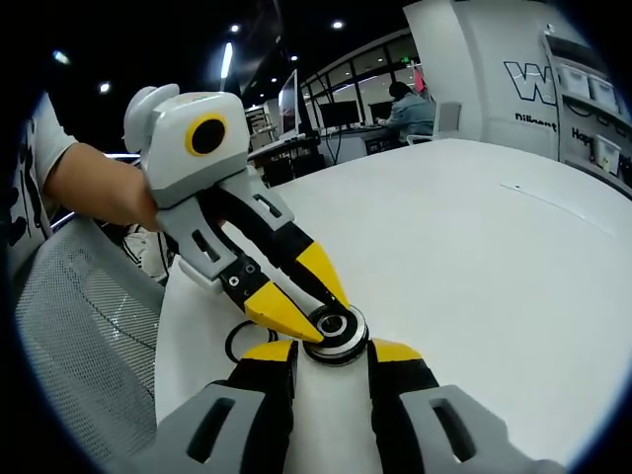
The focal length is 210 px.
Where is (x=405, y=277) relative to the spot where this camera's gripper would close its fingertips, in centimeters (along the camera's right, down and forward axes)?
(6.3, -3.2, 4.2)

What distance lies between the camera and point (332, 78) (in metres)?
3.464

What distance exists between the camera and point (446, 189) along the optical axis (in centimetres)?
30.6

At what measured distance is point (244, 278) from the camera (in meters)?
0.111

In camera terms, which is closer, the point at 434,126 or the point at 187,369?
the point at 187,369

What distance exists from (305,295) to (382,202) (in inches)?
7.71

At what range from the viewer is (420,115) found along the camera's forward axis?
152.7 centimetres

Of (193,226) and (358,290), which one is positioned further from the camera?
(358,290)

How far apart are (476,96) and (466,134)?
0.472 meters

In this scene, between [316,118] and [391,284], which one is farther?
[316,118]

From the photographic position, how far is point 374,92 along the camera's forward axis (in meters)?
3.022

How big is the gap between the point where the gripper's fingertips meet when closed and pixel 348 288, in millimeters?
55

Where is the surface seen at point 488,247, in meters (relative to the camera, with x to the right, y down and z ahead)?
(0.165, 0.005, 0.166)

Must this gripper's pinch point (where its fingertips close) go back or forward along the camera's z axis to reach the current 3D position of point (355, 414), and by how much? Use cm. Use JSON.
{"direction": "back", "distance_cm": 4.0}

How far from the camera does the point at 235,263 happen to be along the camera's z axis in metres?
0.114

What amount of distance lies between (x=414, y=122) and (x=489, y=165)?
154.1 centimetres

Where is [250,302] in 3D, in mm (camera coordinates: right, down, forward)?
(-41, 33, 105)

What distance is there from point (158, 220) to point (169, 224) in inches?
0.50

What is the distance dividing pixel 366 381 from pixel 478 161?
588mm

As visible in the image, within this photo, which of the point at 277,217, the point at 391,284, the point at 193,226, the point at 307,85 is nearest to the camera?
the point at 193,226

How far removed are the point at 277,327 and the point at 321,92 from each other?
16.483 ft

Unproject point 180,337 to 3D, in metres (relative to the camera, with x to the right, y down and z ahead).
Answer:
(-0.144, 0.093, 0.154)

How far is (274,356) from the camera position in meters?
0.085

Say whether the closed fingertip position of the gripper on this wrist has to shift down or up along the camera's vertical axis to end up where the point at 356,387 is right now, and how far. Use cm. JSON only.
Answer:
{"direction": "down", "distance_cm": 2.2}

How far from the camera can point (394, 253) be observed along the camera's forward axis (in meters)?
0.199

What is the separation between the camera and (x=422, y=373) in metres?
0.063

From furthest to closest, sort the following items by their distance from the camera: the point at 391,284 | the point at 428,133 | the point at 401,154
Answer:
1. the point at 428,133
2. the point at 401,154
3. the point at 391,284
